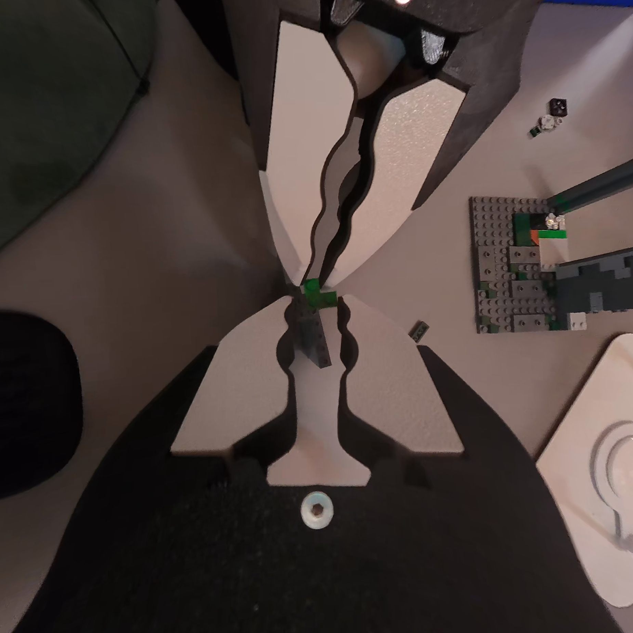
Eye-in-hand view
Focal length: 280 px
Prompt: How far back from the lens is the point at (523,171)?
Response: The point at (523,171) sits about 10.6 in away.

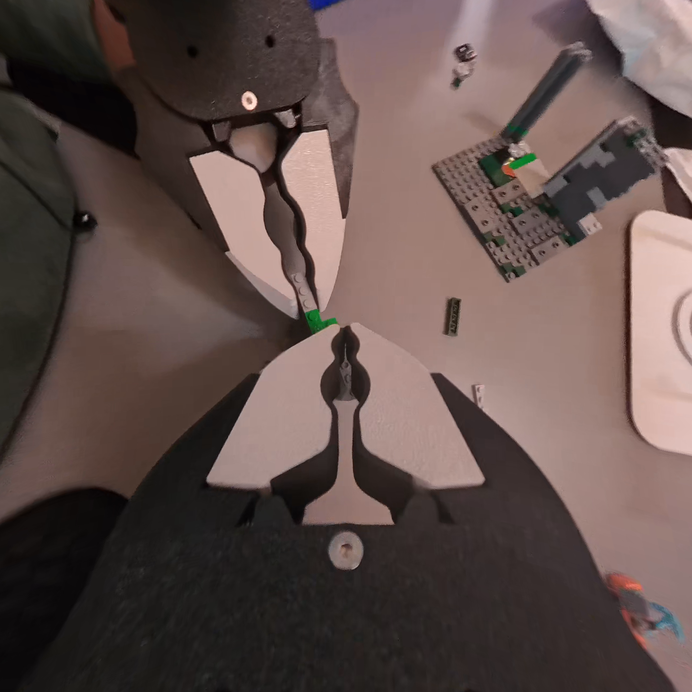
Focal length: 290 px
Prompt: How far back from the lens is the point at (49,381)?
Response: The point at (49,381) sits about 8.0 in away.

